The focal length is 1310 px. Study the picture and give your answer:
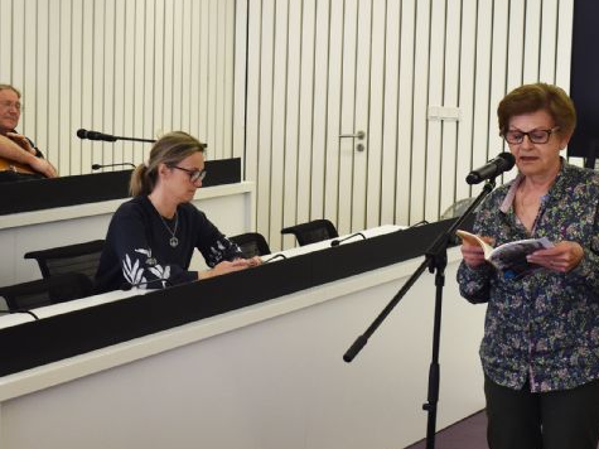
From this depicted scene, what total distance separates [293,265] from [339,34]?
5.15m

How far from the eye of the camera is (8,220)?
5938 mm

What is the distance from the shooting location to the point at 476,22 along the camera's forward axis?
360 inches

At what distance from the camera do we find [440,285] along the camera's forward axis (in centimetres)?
340

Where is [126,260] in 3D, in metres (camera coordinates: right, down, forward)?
(-0.62, 0.13, 4.72)

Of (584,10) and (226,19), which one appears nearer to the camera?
(584,10)

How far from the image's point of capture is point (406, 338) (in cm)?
553

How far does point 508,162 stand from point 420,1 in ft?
19.8

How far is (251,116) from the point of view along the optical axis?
10085 mm

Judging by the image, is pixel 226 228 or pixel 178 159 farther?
pixel 226 228

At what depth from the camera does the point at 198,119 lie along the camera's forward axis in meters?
9.79

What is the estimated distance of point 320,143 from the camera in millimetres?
9857

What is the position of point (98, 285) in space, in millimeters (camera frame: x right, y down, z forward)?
(-750, 229, 4905)

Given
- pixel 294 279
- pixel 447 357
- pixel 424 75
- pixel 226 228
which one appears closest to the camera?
pixel 294 279

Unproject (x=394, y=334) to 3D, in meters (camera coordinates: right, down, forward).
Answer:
(0.39, 0.46, 5.44)

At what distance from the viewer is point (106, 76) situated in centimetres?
877

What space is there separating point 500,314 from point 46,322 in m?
1.25

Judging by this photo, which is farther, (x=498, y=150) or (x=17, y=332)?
(x=498, y=150)

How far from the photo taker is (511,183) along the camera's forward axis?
11.8 feet

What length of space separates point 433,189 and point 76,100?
2648 millimetres

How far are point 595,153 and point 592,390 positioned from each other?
184 inches

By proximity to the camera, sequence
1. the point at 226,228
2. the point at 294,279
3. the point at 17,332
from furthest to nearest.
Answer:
the point at 226,228 > the point at 294,279 > the point at 17,332

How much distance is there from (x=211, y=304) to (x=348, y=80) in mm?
5573
